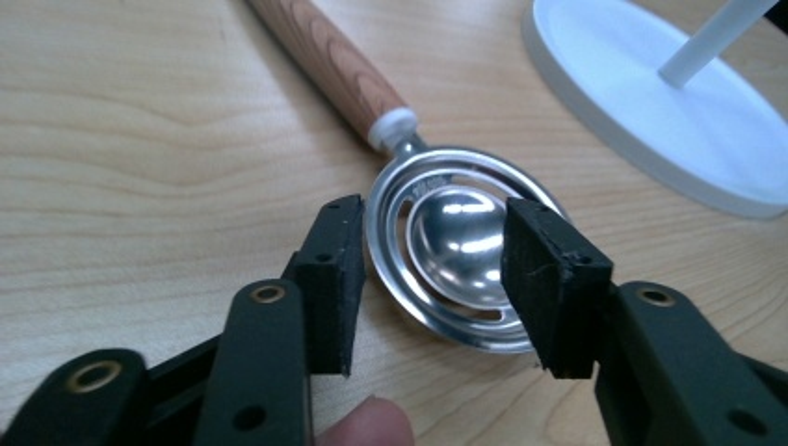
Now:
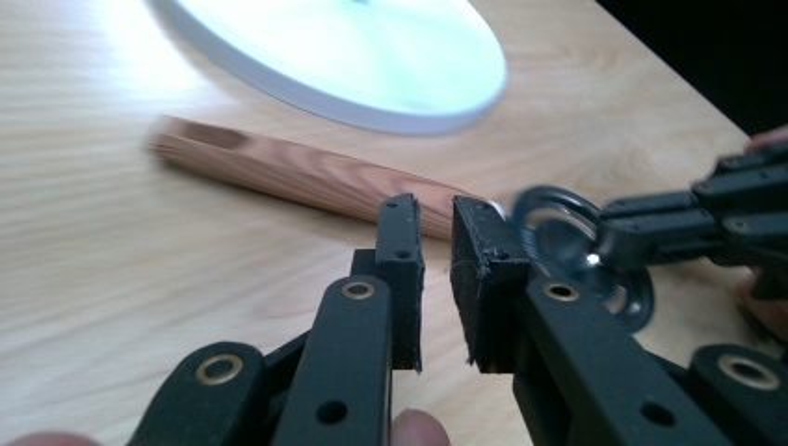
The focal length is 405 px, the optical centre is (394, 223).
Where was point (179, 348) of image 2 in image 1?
hidden
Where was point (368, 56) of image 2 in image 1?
[707, 144]
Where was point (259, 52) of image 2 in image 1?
[649, 141]
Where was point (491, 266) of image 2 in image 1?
on the gripper
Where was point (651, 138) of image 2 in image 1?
out of view
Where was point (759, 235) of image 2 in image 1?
out of view
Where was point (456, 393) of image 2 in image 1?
out of view
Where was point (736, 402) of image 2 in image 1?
on the gripper
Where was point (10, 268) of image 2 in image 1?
hidden
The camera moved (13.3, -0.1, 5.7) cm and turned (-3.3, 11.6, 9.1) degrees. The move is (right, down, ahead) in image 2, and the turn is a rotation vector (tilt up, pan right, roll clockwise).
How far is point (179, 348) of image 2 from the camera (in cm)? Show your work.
Same point in image 1: hidden, so can't triangulate
Estimated depth: about 10.3 cm
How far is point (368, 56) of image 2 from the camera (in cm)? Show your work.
Same point in image 1: (707, 144)
Lens distortion: small
Without the rotation = (707, 144) rotated by (3.3, -11.6, -9.1) degrees = (580, 93)
Disparity in x = 580 - 368 = 212 px
Pixels from centre = 580 - 394 = 186 px
Depth = (focal length * move right - pixels from centre * move ahead) / disparity = (405 * 13.3 - 186 * 5.7) / 212 = (5386.5 - 1060.2) / 212 = 4326.3 / 212 = 20.4 cm
